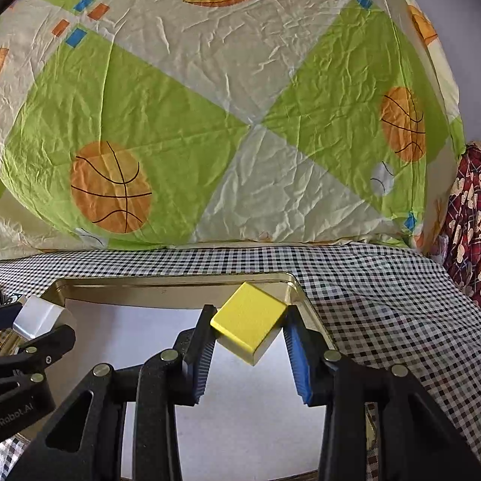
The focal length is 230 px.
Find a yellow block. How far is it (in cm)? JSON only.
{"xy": [249, 320], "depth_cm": 10.0}
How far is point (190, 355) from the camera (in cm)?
7.7
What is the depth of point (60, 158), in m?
0.27
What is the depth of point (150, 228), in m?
0.36
